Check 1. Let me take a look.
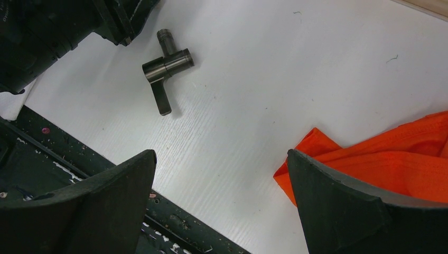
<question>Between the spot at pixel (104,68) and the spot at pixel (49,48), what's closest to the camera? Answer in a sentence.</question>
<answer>Between the spot at pixel (49,48) and the spot at pixel (104,68), the nearer to the camera turns out to be the spot at pixel (49,48).</answer>
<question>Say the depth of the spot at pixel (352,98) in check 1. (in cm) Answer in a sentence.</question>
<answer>Relative to the camera, the spot at pixel (352,98) in check 1 sits at a depth of 29.1 centimetres.</answer>
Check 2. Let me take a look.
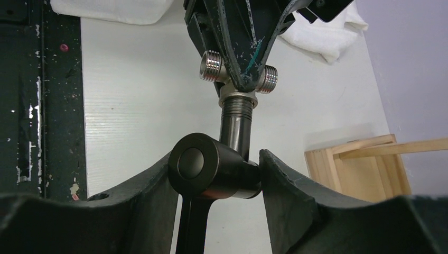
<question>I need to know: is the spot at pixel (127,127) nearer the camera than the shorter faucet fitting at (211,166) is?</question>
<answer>no</answer>
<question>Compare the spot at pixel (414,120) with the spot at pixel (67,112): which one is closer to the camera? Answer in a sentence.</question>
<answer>Comparing the spot at pixel (414,120) with the spot at pixel (67,112), the nearer to the camera is the spot at pixel (67,112).</answer>
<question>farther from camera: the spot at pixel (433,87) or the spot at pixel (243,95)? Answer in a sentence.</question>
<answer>In this photo, of the spot at pixel (433,87) and the spot at pixel (243,95), the more distant one is the spot at pixel (433,87).</answer>
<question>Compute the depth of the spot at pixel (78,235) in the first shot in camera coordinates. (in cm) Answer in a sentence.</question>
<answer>Measured from the camera, the spot at pixel (78,235) in the first shot is 7.0 centimetres away.</answer>
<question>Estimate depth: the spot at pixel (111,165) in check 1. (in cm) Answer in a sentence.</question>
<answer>The depth at the spot at pixel (111,165) in check 1 is 32.4 centimetres.</answer>
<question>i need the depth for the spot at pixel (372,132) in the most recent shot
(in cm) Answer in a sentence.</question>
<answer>The picture puts the spot at pixel (372,132) in the most recent shot at a depth of 56.7 centimetres.</answer>
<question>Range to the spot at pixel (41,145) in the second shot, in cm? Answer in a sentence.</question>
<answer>Along the camera's viewing axis, the spot at pixel (41,145) in the second shot is 26.1 centimetres out.</answer>
